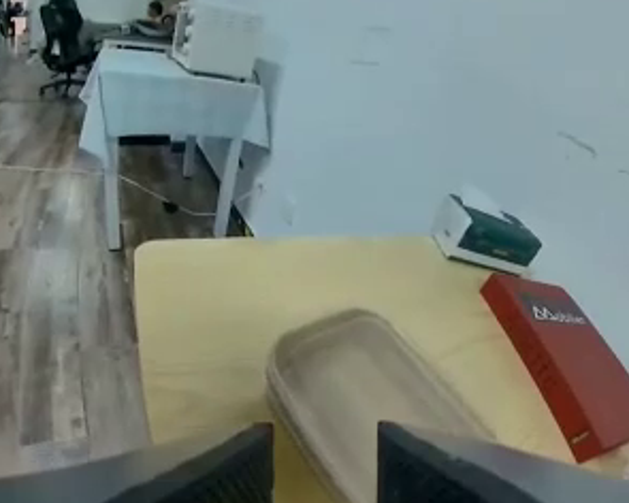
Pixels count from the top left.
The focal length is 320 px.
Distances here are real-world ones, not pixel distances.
Q: distance from point <318, 92> to point <482, 269>?
A: 83.8 cm.
Q: Where in the image can you see the white side table?
A: <178, 90>
